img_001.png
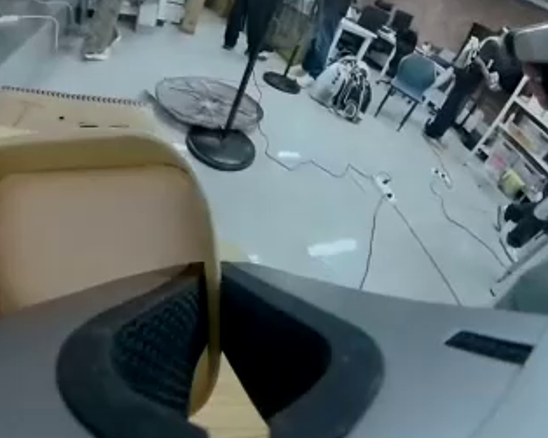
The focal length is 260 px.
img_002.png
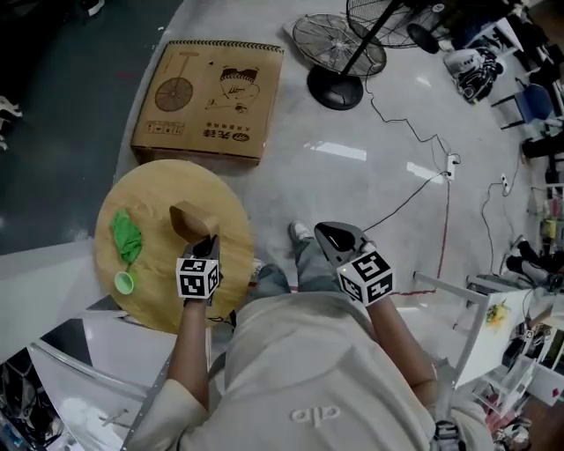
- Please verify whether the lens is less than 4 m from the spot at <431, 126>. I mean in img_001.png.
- yep
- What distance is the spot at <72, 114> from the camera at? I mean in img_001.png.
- approximately 0.90 m
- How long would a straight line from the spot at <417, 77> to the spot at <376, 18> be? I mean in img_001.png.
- approximately 1.29 m
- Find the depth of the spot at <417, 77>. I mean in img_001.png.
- approximately 2.64 m
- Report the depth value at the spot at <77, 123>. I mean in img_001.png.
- approximately 0.89 m
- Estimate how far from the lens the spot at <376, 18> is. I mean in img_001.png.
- approximately 3.05 m
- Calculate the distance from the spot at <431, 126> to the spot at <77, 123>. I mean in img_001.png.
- approximately 3.74 m
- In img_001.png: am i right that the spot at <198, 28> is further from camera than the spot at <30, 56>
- yep
